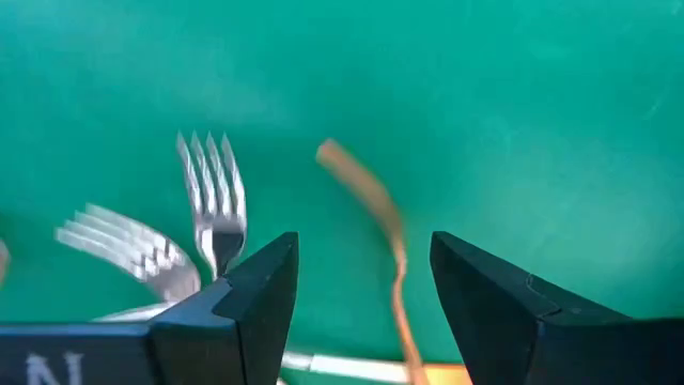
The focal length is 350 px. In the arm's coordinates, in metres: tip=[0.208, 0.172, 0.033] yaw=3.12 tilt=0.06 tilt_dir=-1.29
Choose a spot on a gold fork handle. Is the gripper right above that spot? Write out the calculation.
Gold fork handle: pixel (368, 203)
Going straight down, the gripper lands at: (367, 213)
Offset right in the picture: about 0.000 m
Offset up in the picture: about 0.004 m
Picture right, in the arm's axes = (cos(yaw), sin(yaw)) = (cos(3.12), sin(3.12)) = (-1.000, 0.022)
Picture up, in the arm's axes = (-sin(yaw), cos(yaw)) = (-0.022, -1.000)
Move = offset right * picture right + offset up * picture up = 0.000 * (-1.000, 0.022) + 0.004 * (-0.022, -1.000) = (0.000, -0.004) m
New position = tip + move = (0.208, 0.172) + (0.000, -0.004) = (0.208, 0.168) m
Length of the move = sqrt(0.000^2 + (-0.004)^2) = 0.004 m
Lined up (within 0.02 m)? 0.004 < 0.02, so yes
